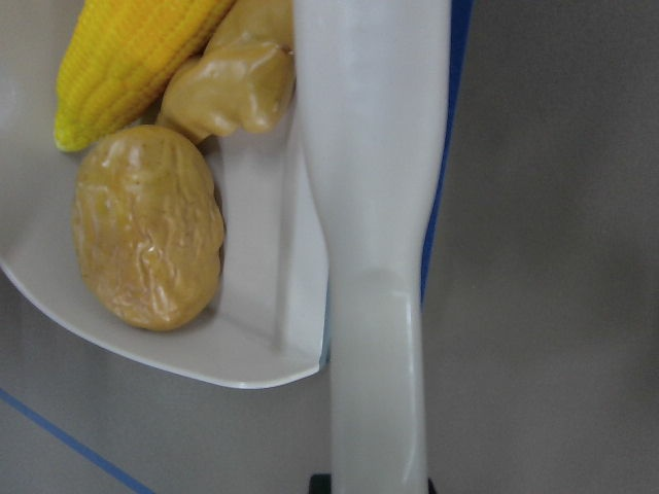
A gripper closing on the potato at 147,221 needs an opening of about 69 mm.
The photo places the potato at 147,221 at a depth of 200 mm.
